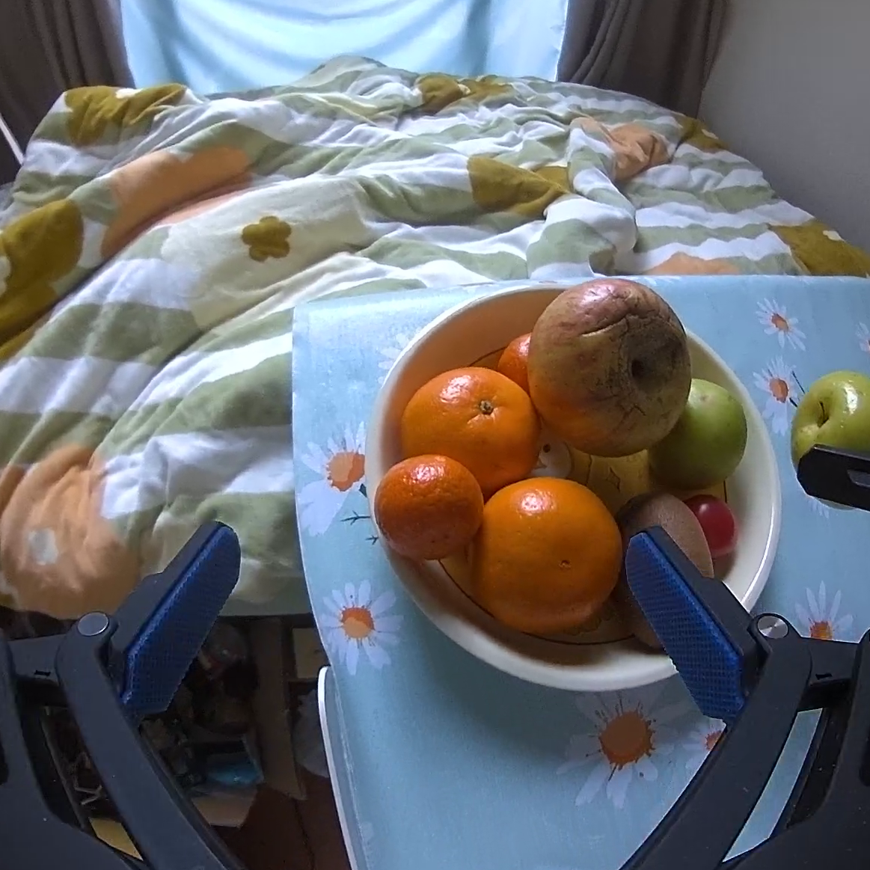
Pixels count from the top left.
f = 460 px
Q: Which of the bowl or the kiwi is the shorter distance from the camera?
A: kiwi
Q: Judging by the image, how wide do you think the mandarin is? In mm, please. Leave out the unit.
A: 37
